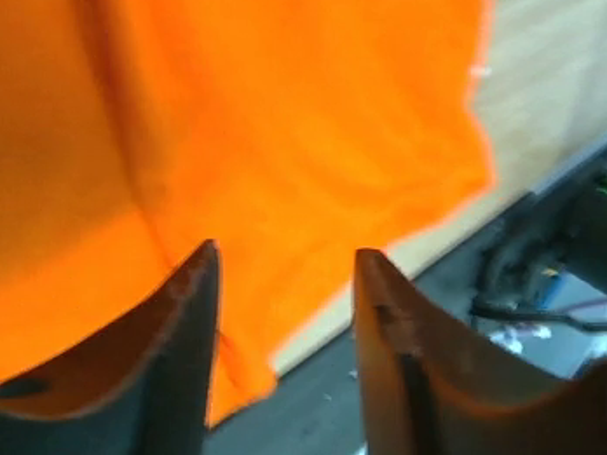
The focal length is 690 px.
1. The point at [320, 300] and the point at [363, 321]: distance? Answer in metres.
0.127m.
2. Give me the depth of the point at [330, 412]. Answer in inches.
12.3in.
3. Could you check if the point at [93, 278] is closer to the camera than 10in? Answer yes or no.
Yes.
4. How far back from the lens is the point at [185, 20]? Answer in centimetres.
13.6cm.
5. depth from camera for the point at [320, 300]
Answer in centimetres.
24.0cm.
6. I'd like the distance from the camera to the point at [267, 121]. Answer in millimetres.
171mm.
